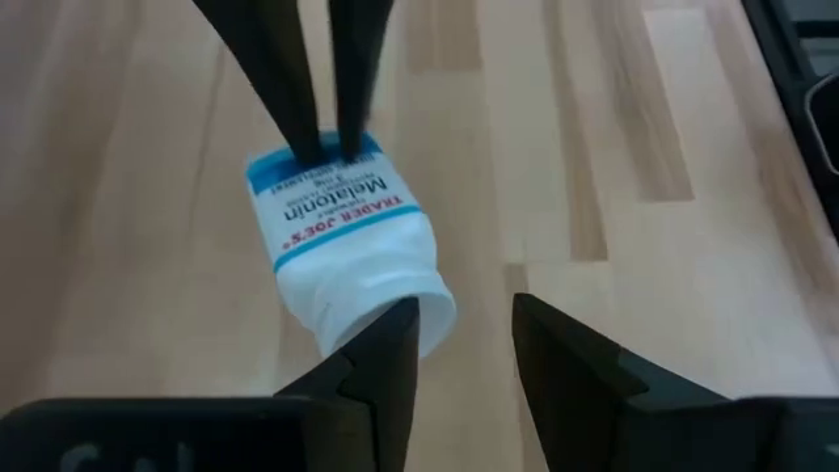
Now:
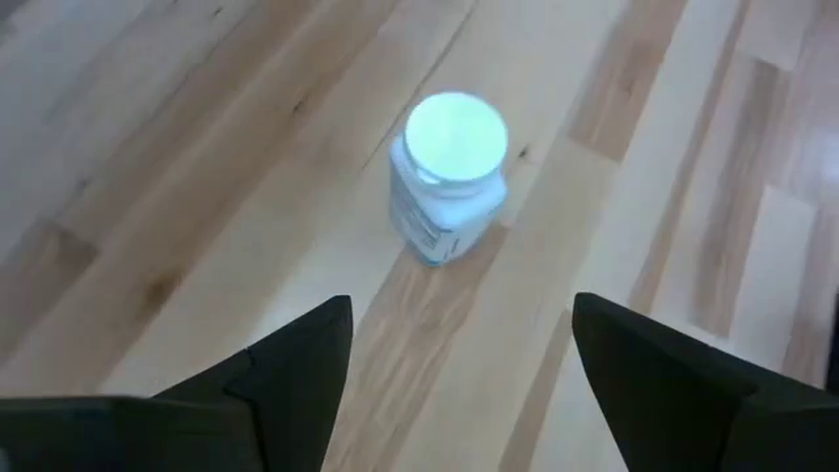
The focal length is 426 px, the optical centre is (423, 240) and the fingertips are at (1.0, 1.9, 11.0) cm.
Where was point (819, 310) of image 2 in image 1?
[765, 108]
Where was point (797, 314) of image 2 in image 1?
[748, 128]
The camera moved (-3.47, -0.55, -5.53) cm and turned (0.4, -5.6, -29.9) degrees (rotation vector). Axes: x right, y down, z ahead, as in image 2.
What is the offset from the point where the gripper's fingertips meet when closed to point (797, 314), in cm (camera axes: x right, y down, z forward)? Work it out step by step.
Same point in image 1: (748, 128)
Lens distortion: small
Corrected for the turn = (748, 128) rotated by (-0.4, 5.6, 29.9) degrees = (831, 325)
Shift in x = 831 - 797 = 34 px
Pixels from centre = 831 - 423 = 408 px
Depth = (focal length * move right - pixels from centre * move ahead) / shift = (426 * (-3.47) - 408 * (-5.53)) / 34 = (-1478.22 - (-2256.24)) / 34 = 778.02 / 34 = 22.9 cm
Right of the camera ≈ 20.4 cm
Down from the camera ≈ 4.0 cm
From the fingertips = (right, down, depth) - fingertips = (20.4, 4.0, 22.9) - (1.0, 1.9, 11.0) = (19.4, 2.1, 11.9) cm
Would closing now pinch that exact spot? no
